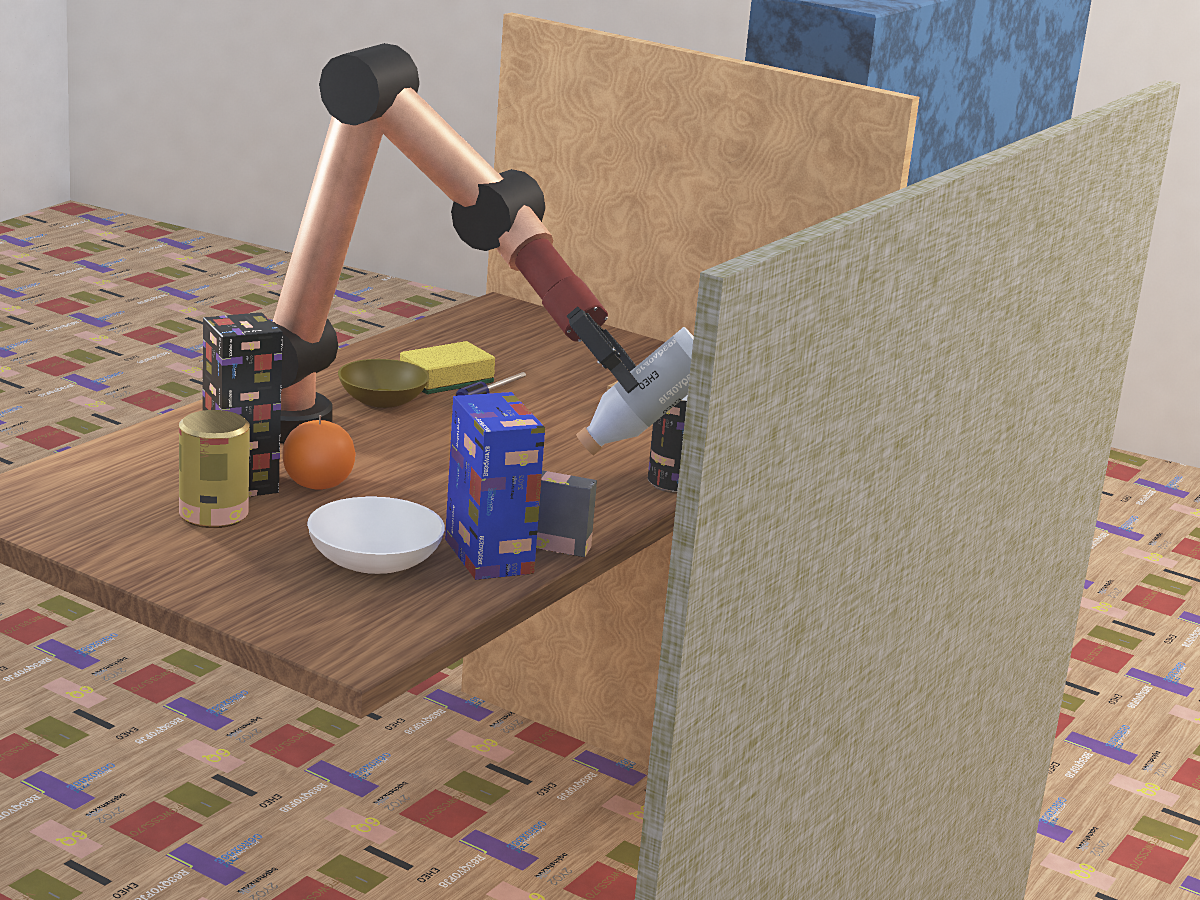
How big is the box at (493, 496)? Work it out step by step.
True size ≈ 19.2 cm
Edge pixels: (489, 577), (500, 393)
Size in pixels = √((500 - 489)² + (577 - 393)²) = 184 px
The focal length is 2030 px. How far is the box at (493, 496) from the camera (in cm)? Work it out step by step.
Distance = focal length × true size / size in pixels = 2030 × 19.2 / 184 = 211.8 cm
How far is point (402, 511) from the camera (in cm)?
217.6
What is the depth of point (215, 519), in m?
2.161
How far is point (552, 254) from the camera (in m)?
2.273
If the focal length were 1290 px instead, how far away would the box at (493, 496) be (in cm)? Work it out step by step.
Distance = focal length × true size / size in pixels = 1290 × 19.2 / 184 = 134.6 cm
